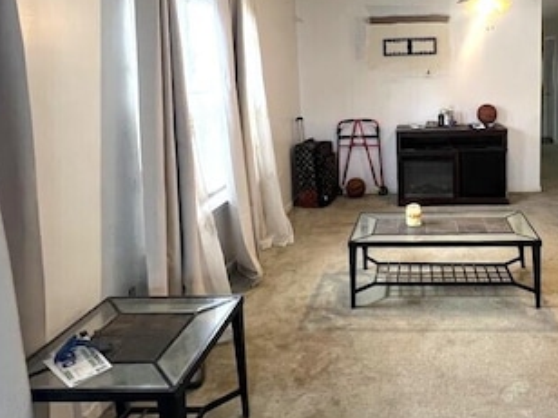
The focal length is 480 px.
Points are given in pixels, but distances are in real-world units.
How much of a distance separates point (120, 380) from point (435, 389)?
4.17 ft

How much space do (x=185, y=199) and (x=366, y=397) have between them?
130cm

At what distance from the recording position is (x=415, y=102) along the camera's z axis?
202 inches

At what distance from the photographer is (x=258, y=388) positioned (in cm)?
245

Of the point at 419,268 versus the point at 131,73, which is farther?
the point at 419,268

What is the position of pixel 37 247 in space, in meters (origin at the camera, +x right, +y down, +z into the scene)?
(-0.74, 0.09, 1.84)

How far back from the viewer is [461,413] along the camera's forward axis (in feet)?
6.71

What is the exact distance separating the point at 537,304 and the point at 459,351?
65 centimetres

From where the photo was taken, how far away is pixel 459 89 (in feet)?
16.2

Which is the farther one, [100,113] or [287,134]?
[287,134]

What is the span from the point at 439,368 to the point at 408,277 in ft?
3.21

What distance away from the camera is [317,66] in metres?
5.32

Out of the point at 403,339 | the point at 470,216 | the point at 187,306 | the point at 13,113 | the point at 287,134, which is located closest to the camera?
the point at 13,113

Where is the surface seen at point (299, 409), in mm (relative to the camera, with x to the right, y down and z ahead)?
(126, 818, 2253)

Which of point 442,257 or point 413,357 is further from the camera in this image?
point 442,257

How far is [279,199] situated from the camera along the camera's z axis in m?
4.08

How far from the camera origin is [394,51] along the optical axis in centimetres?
500

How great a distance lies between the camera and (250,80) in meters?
3.67

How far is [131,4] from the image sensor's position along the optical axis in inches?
95.6

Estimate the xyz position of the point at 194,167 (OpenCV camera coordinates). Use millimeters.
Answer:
(-406, -242, 2713)

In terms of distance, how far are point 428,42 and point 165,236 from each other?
368cm

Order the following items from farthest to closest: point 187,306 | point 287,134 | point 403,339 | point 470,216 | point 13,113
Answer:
point 287,134
point 470,216
point 403,339
point 187,306
point 13,113

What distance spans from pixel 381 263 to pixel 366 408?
1204 mm
